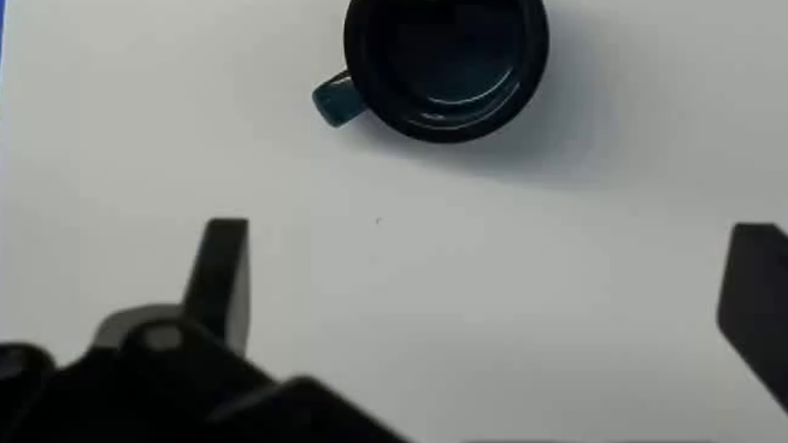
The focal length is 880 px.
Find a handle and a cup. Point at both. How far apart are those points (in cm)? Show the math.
Handle: pixel (335, 96), depth ≈ 47.1 cm
Cup: pixel (421, 42), depth ≈ 52.1 cm
Gap across the image ≈ 6.2 cm
Depth gap = 52.1 − 47.1 = 5.0 cm
Total distance = √(gap across the image² + depth gap²) = √(6.2² + 5.0²) = 8.0 cm
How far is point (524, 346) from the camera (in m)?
0.543
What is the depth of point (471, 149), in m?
0.534
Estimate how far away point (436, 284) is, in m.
0.549
